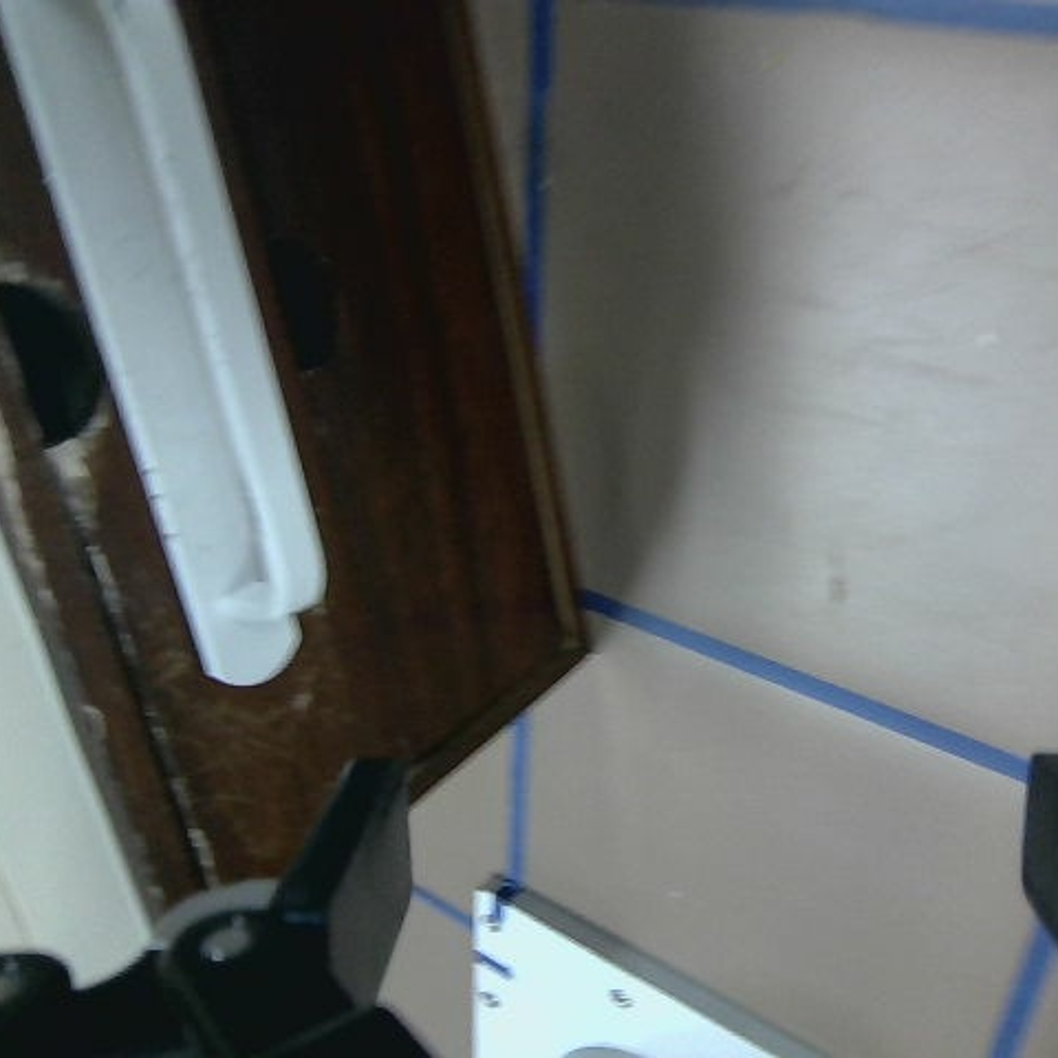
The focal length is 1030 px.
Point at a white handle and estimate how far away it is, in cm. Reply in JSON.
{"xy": [109, 89], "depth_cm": 23.6}
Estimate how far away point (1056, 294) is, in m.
0.309
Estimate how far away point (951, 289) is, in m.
0.324
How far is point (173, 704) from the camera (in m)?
0.278
